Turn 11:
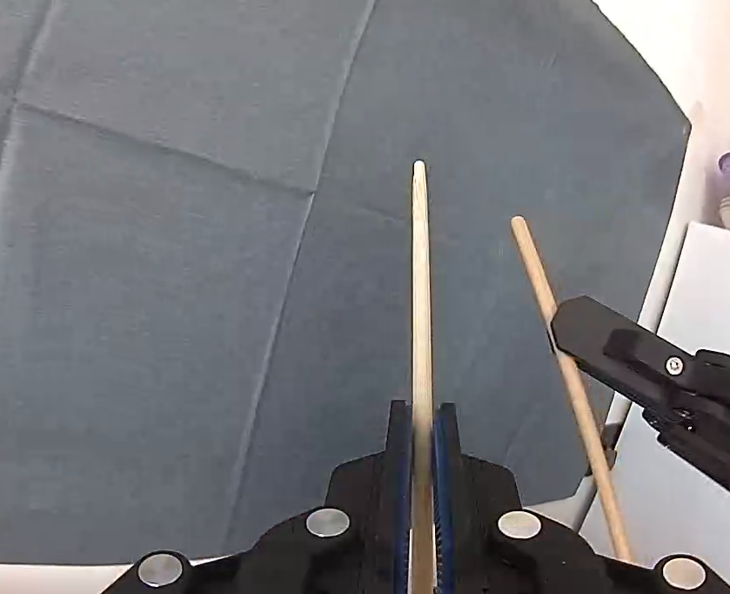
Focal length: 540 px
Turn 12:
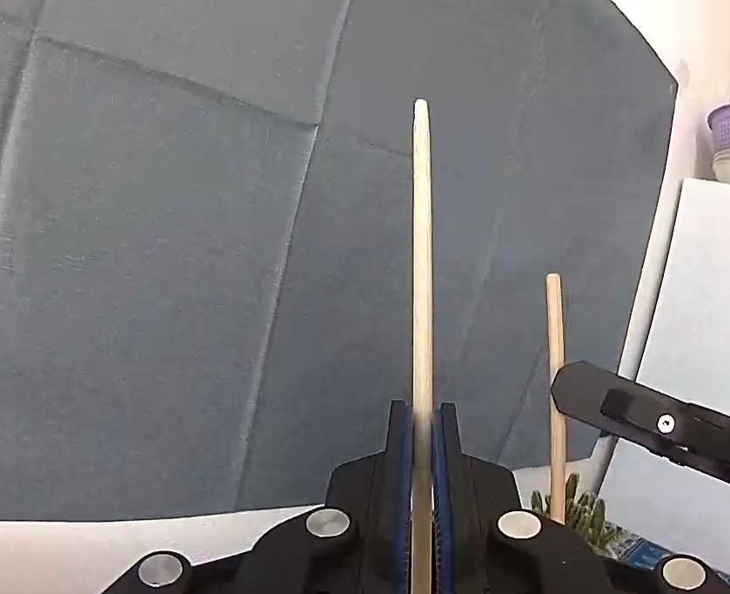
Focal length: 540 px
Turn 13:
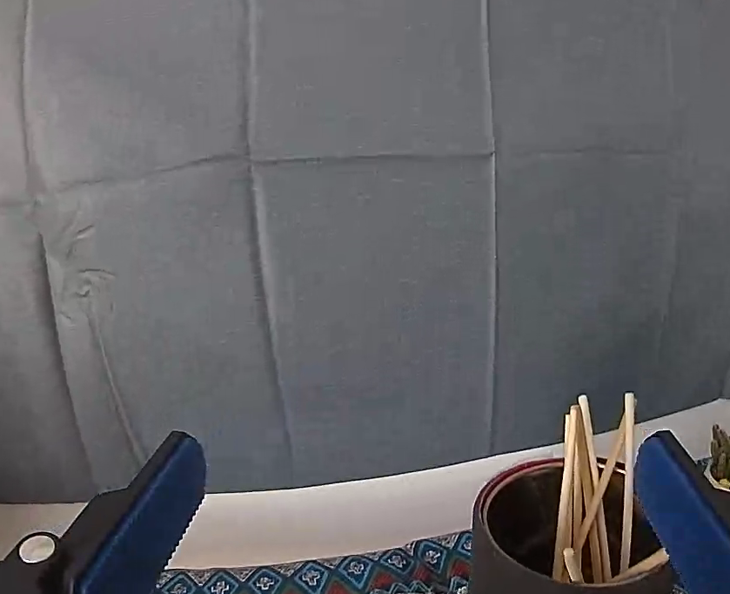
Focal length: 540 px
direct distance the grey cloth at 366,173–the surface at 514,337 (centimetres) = 21
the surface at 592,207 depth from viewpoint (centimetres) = 47
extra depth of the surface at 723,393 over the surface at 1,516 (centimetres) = 12
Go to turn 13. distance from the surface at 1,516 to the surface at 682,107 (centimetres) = 85
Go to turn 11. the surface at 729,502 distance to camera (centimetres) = 63
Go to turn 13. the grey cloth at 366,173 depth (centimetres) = 43
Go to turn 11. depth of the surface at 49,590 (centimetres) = 31
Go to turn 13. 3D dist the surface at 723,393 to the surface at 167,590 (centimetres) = 67
